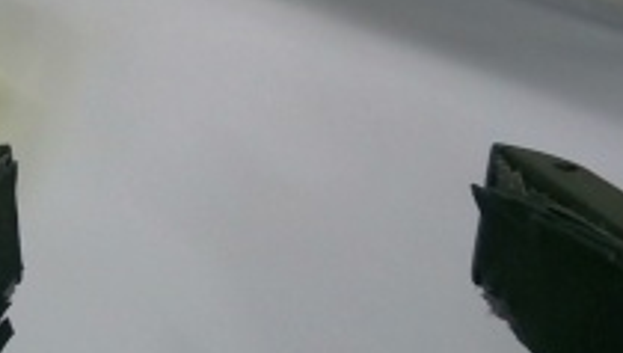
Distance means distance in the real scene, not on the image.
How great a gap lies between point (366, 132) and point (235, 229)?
0.065m

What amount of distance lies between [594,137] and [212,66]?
153mm

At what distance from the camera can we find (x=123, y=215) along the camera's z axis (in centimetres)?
25.5

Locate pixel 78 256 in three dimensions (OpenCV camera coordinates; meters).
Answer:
(-0.093, 0.032, 0.247)

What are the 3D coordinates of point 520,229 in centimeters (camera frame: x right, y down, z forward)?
(2.7, 0.7, 9.3)

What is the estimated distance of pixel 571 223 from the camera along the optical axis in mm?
85

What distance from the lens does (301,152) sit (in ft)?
0.855

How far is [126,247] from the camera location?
0.811ft

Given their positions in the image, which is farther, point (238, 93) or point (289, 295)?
point (238, 93)

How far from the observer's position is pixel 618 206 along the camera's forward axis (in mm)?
85

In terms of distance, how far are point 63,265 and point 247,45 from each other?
12.7 cm

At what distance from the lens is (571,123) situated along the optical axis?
0.835 ft

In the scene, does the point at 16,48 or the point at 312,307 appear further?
the point at 16,48

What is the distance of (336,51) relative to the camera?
0.285 meters

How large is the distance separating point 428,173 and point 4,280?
18.7cm

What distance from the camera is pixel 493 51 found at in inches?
10.82

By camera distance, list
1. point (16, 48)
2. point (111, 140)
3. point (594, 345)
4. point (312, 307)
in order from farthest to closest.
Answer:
point (16, 48) → point (111, 140) → point (312, 307) → point (594, 345)

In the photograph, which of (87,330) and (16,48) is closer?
(87,330)

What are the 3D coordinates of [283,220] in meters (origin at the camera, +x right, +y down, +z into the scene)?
(-0.012, 0.017, 0.246)

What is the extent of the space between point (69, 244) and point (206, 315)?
67 mm

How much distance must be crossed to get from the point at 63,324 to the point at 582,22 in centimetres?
23.5

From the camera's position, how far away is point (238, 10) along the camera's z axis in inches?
12.01

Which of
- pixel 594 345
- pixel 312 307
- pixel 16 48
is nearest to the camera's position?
pixel 594 345
